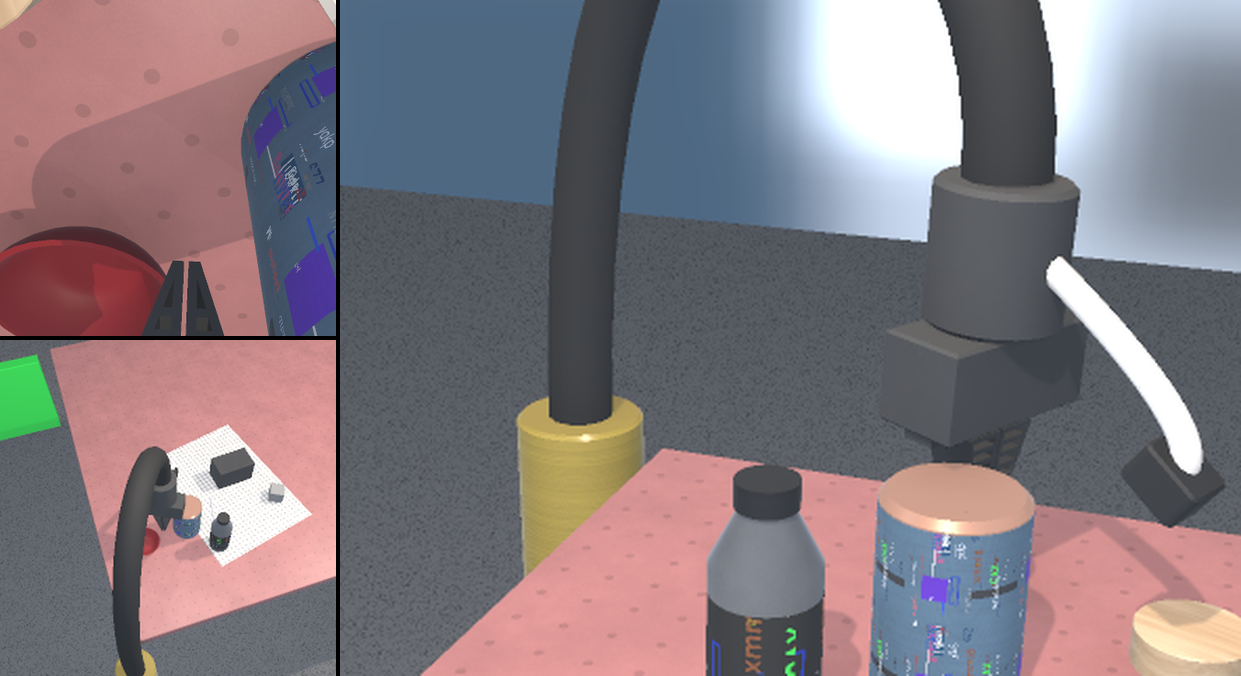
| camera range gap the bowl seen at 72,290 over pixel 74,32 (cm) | 7.5 |
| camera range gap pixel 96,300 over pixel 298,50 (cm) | 7.9 |
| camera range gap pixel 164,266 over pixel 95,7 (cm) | 7.2 |
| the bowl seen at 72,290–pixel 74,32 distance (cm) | 12.8 |
